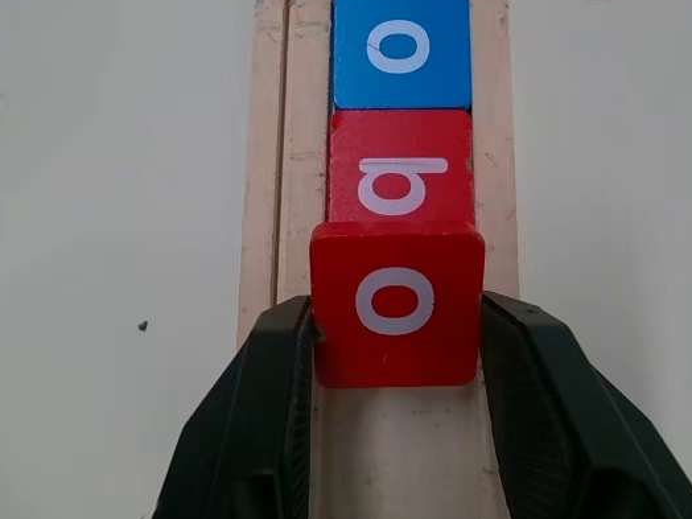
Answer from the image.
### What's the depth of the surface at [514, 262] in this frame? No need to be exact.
Looks like 12 cm.

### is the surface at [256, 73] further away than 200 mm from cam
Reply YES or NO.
NO

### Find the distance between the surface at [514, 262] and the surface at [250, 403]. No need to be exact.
Roughly 7 cm in a straight line.

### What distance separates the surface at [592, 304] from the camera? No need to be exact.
12 cm or so.

